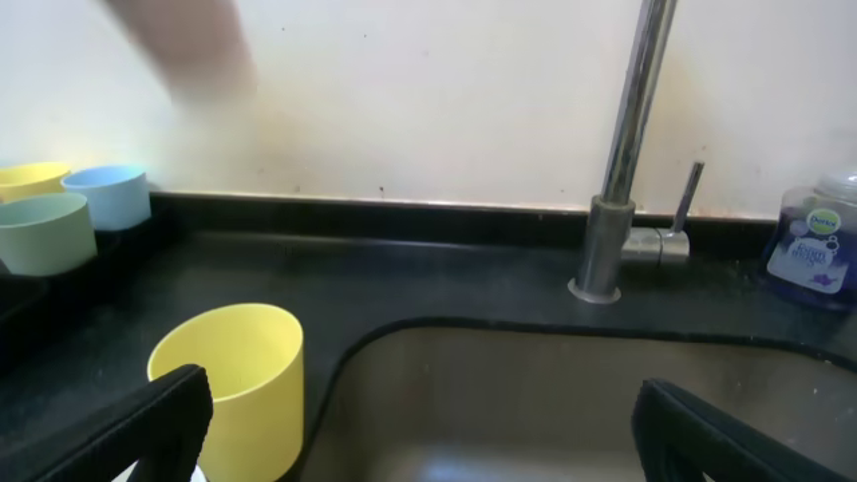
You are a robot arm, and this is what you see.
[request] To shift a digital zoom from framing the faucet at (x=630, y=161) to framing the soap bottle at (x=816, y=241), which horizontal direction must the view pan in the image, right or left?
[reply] right
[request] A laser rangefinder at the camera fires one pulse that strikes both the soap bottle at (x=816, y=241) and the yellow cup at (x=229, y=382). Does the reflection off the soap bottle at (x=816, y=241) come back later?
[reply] yes
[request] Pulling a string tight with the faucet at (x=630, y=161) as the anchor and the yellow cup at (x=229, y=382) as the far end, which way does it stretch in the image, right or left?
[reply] left
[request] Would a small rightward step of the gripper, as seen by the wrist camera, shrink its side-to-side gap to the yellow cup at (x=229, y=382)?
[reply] no
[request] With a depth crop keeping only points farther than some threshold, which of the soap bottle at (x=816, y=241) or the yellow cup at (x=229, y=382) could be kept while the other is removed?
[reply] the soap bottle
